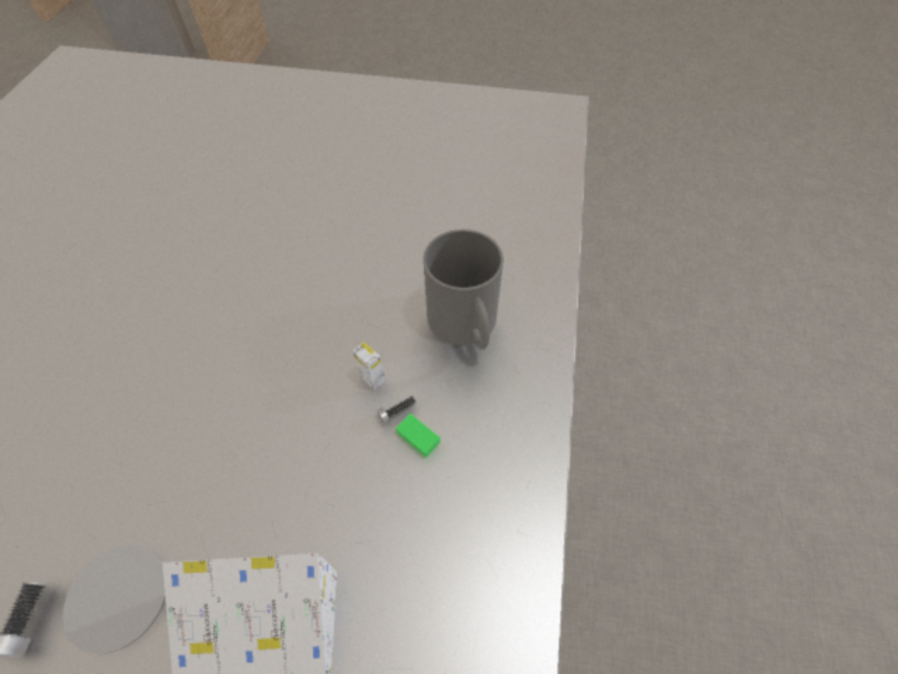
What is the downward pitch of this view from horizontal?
57°.

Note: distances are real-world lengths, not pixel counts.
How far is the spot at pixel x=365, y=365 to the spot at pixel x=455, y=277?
6.8 inches.

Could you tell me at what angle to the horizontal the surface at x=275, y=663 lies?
37°.

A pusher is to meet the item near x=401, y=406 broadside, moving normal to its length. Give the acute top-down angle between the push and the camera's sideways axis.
58°.

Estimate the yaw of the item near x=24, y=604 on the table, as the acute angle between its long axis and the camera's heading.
5°.

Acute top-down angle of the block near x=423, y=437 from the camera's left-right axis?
41°.

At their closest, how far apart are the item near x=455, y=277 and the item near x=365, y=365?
3.3 inches.

